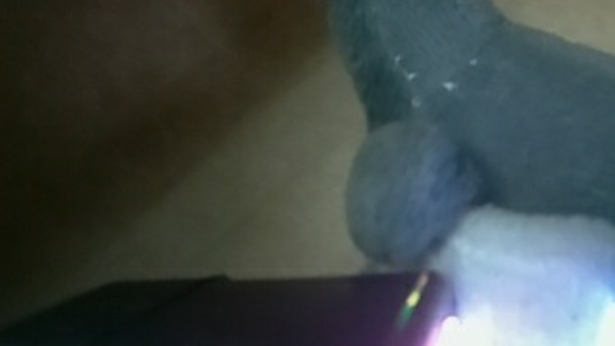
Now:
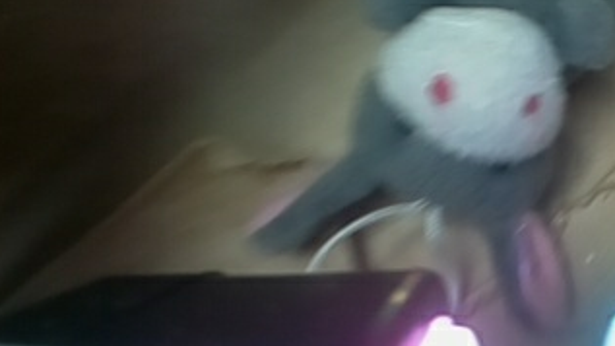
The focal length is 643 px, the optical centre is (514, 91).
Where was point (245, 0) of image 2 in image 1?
[131, 122]
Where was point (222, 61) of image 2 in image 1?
[94, 220]
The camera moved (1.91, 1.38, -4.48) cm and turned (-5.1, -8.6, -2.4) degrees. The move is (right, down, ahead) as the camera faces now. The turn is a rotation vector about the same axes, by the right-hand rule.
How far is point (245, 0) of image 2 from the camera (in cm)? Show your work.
In image 1: (131, 122)
Lens distortion: too large to triangulate
Estimated depth ≈ 13.5 cm
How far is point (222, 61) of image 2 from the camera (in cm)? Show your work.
In image 1: (94, 220)
Lens distortion: too large to triangulate
Estimated depth ≈ 13.6 cm
